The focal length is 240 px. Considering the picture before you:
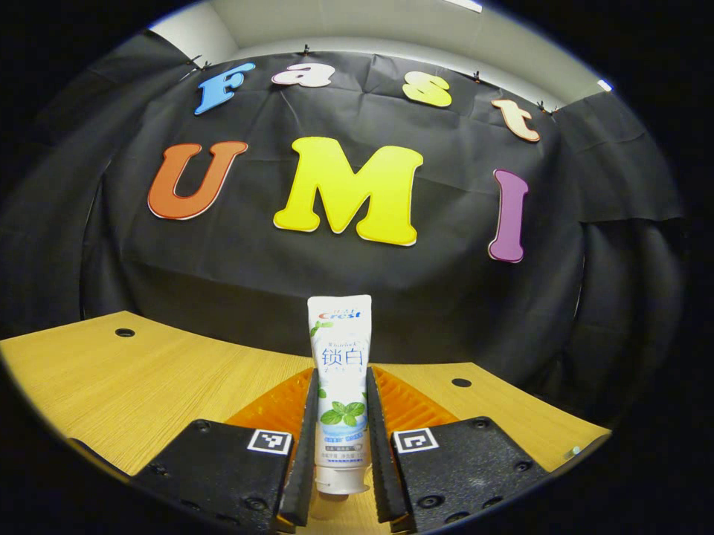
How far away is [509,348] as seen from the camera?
1.936 feet

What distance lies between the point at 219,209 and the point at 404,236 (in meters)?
0.475

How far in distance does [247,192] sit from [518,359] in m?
0.965

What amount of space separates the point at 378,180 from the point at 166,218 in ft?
1.916

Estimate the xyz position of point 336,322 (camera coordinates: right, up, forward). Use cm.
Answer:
(-1.2, -3.7, 13.8)

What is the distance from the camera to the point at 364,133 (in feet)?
1.863

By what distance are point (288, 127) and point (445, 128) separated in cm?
48.1

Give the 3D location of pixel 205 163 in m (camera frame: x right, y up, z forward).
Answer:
(-0.425, 0.344, 0.517)

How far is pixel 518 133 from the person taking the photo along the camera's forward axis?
608mm

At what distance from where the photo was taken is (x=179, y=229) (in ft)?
1.619

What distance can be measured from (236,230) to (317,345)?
0.500 meters

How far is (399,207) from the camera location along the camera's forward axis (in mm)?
570

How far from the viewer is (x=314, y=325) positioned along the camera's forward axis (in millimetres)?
139

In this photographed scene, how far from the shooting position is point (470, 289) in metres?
0.593

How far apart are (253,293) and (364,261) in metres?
0.278

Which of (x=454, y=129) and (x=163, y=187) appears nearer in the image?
(x=163, y=187)

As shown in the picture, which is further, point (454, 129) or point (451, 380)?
point (454, 129)

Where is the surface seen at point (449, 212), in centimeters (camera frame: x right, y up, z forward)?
(24.6, 16.5, 58.4)

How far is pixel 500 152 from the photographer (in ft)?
2.021

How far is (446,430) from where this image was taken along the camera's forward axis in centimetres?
5.9
